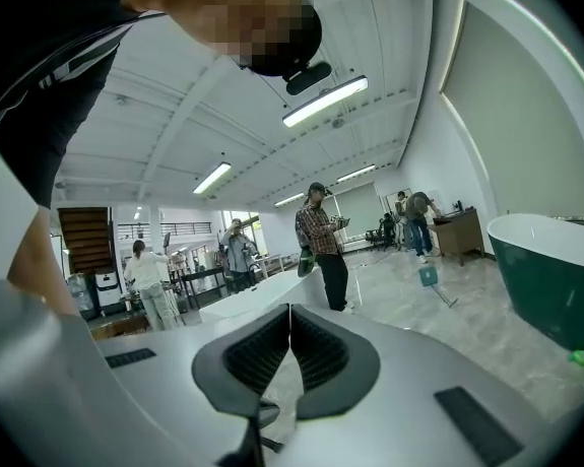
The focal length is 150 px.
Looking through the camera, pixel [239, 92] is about 1.42 m away.
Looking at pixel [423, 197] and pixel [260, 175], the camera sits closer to pixel [423, 197].
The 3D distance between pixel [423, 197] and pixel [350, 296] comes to 2.17 m.
